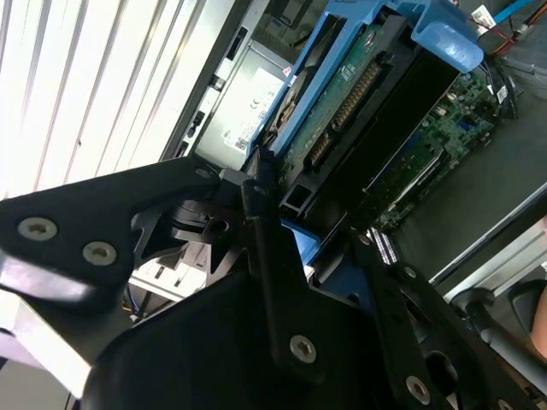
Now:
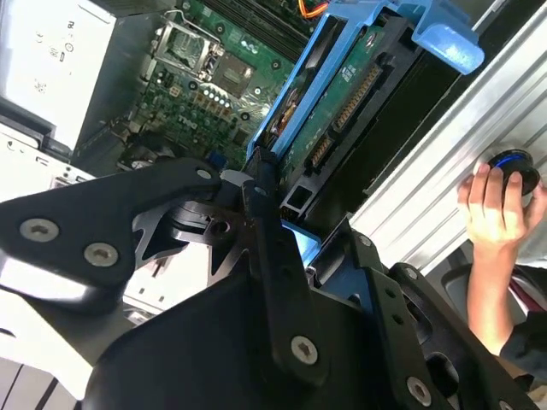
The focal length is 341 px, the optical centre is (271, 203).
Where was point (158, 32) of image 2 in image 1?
hidden
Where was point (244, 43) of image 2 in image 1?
hidden
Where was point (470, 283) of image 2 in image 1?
[541, 299]
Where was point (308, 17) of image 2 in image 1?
hidden
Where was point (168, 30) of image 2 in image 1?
hidden
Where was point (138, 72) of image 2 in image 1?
hidden
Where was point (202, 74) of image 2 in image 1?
hidden
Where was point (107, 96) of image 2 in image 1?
hidden
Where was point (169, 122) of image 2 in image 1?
hidden
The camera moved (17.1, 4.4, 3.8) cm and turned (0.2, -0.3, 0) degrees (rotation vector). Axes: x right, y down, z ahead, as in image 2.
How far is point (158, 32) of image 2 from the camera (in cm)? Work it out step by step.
Same point in image 1: hidden, so can't triangulate
Depth by eye ≈ 36.4 cm
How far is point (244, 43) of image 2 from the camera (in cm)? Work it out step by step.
Same point in image 1: hidden, so can't triangulate
Depth by eye ≈ 38.6 cm
